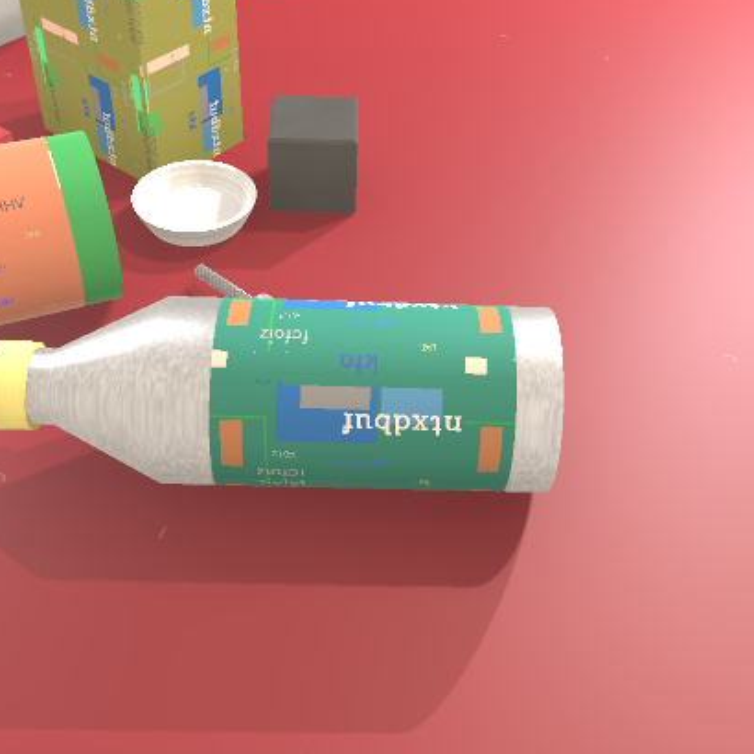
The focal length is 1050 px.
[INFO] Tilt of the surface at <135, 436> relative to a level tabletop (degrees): 78
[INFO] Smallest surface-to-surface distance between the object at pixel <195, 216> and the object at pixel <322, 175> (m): 0.006
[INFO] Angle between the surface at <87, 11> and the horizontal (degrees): 90
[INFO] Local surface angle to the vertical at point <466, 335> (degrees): 85
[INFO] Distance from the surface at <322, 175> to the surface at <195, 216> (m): 0.061
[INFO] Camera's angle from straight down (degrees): 45
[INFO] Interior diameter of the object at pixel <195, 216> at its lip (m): 0.050
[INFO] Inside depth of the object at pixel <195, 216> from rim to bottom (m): 0.010
